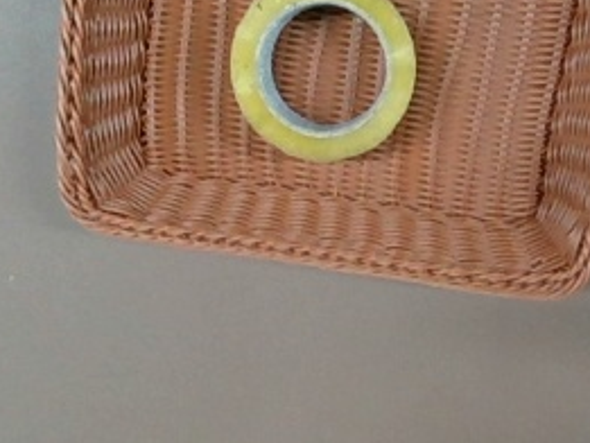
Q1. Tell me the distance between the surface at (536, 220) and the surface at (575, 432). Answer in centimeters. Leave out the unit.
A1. 16.3

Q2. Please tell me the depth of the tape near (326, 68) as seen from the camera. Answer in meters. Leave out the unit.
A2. 0.589

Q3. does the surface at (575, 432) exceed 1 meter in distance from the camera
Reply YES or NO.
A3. NO

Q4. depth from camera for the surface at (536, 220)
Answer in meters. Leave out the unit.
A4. 0.583

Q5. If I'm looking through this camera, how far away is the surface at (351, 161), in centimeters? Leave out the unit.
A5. 59.8

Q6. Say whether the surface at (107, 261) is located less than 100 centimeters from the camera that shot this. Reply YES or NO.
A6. YES

